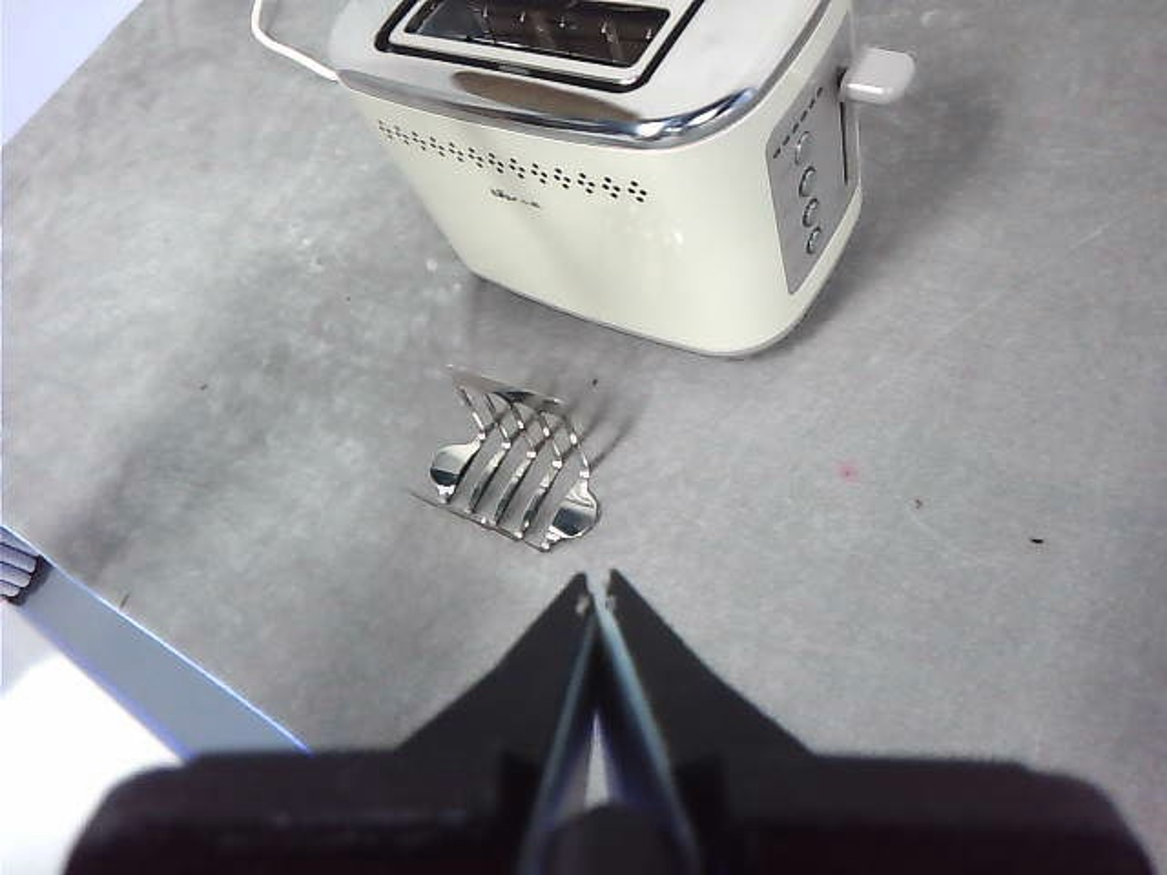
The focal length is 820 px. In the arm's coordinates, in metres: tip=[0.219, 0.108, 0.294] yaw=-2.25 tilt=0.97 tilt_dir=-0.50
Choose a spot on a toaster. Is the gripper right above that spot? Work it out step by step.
Toaster: at (633, 164)
Spot straight below the gripper: (756, 853)
Gap right in the picture: about -0.014 m
Gap up in the picture: about 0.238 m
Picture right, in the arm's axes = (cos(yaw), sin(yaw)) = (cos(-2.25), sin(-2.25)) = (-0.628, -0.778)
Picture up, in the arm's axes = (-sin(yaw), cos(yaw)) = (0.778, -0.628)
Move = gap right * picture right + gap up * picture up = -0.014 * (-0.628, -0.778) + 0.238 * (0.778, -0.628) = (0.194, -0.139) m
Goal = tip + move = (0.219, 0.108) + (0.194, -0.139) = (0.413, -0.031) m
Length of the move = sqrt(0.194^2 + (-0.139)^2) = 0.239 m
Lined up (within 0.02 m)? 0.239 >= 0.02, so no
